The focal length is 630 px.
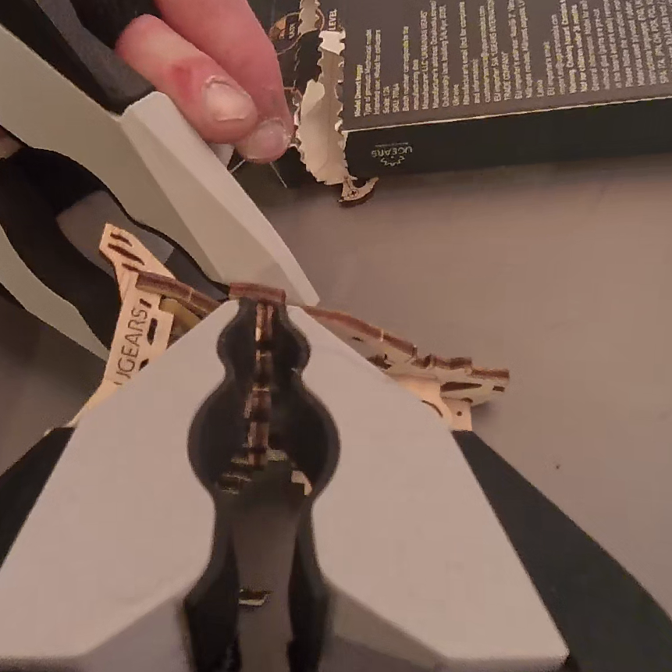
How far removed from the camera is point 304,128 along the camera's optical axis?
0.207m

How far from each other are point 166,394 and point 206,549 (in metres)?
0.032

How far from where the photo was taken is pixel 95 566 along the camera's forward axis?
68 millimetres

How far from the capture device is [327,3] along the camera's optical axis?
0.223 meters

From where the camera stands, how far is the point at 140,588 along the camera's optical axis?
0.066 meters

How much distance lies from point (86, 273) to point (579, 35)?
0.164 m

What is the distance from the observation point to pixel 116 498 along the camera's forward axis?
7.7cm

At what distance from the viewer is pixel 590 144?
206 millimetres

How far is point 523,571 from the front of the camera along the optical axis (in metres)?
0.074

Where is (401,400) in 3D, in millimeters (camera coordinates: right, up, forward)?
(9, -11, 101)

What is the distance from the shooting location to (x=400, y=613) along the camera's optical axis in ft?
0.222

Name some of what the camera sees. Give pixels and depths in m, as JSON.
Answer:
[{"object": "dark kit box", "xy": [613, 20], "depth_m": 0.204}, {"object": "thin wooden side plate", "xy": [260, 392], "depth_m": 0.135}]

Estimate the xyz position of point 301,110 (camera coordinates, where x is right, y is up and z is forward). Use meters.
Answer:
(-0.013, 0.072, 0.206)
